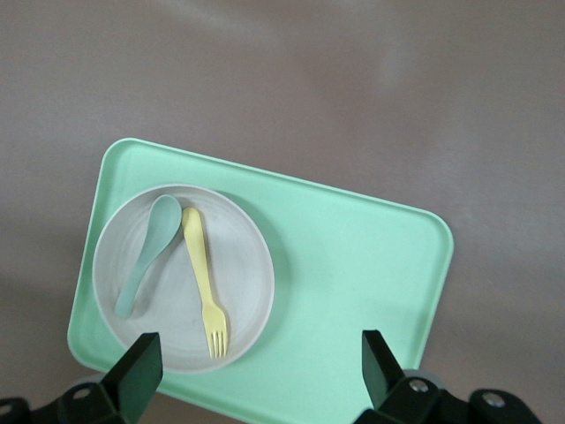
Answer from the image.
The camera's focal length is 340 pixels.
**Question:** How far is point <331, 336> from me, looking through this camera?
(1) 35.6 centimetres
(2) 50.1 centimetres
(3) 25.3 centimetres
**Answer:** 1

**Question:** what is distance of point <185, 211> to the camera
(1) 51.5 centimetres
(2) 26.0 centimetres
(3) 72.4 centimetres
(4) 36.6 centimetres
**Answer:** 4

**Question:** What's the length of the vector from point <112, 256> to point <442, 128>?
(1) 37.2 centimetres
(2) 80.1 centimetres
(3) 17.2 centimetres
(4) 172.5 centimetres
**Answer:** 1

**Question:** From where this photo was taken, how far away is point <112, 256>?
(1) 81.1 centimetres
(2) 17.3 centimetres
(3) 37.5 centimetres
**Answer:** 3

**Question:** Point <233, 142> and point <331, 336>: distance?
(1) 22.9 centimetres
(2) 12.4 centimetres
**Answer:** 1

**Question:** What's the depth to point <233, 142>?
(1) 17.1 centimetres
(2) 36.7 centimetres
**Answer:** 2

